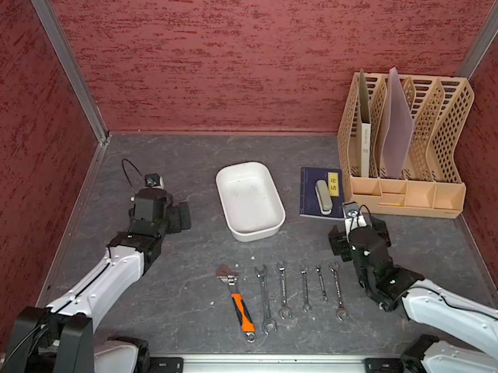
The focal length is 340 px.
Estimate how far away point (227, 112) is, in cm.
119.1
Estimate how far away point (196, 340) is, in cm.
80.5
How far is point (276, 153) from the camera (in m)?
1.184
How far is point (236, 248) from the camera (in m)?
0.952
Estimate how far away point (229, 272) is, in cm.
90.2
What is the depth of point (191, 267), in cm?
91.7
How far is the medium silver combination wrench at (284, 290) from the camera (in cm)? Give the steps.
Actual size ≈ 13.6 cm
Edge pixels: (283, 263), (285, 318)
Apparent size = √((285 - 283)² + (318 - 263)²) = 55 px
Distance from the camera = focal length × actual size / apparent size = 340 × 13.6 / 55 = 84.1 cm
